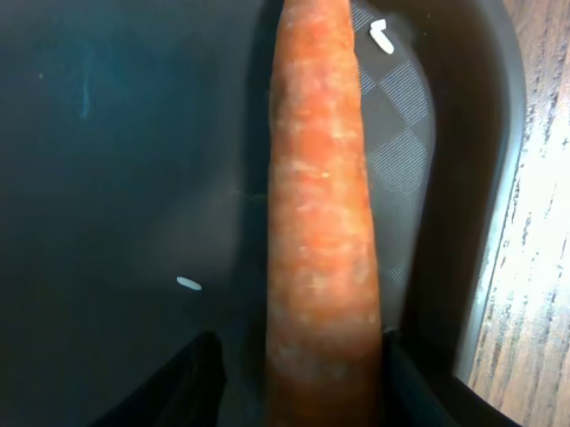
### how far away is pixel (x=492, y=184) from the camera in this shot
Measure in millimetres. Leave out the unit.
76

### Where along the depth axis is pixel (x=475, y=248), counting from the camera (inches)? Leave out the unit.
3.1

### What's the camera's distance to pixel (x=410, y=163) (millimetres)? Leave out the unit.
90

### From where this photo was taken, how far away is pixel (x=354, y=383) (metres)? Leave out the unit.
0.074

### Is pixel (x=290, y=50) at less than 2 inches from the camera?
no

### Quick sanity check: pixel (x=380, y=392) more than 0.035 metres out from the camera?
yes

